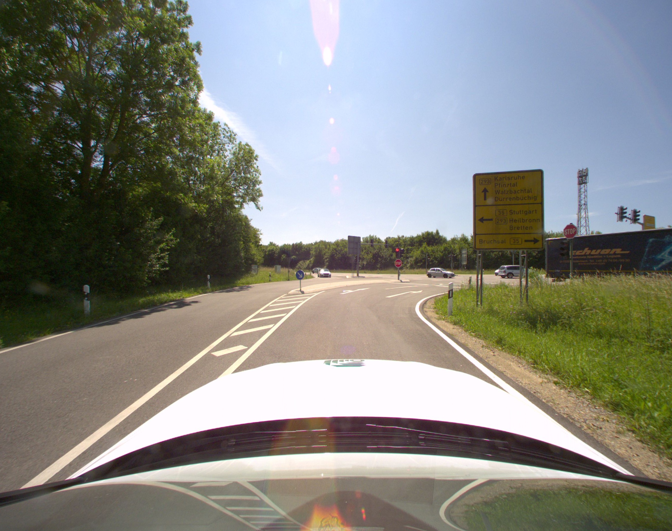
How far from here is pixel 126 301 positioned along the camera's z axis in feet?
34.2

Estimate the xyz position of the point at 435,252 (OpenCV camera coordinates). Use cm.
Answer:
(2590, -307, 6851)

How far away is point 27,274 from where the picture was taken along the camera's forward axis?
885cm

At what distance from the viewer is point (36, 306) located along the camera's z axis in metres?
9.06

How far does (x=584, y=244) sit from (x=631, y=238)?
2.44m

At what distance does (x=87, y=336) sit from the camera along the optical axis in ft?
19.2

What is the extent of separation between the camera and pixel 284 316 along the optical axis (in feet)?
24.6

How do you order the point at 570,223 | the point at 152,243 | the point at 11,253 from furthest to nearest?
the point at 570,223
the point at 152,243
the point at 11,253

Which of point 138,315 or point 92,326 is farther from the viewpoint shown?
point 138,315

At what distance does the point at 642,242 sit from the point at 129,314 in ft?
94.2

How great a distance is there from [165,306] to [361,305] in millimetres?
7949

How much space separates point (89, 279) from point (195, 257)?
7.98 metres

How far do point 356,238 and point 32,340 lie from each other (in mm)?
38369

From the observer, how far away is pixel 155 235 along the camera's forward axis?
16.0 metres

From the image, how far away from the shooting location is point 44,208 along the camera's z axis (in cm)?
982

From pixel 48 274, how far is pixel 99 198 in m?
3.93

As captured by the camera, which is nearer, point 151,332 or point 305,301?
point 151,332

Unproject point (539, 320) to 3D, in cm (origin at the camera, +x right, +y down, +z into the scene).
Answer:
(485, 136, 615)

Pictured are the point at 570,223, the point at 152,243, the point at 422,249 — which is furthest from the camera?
the point at 422,249

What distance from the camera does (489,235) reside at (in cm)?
810

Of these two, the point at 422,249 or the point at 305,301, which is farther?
the point at 422,249

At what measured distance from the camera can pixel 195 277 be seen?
2089 centimetres

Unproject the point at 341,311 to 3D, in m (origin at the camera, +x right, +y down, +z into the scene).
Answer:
(0.04, 1.54, 8.28)
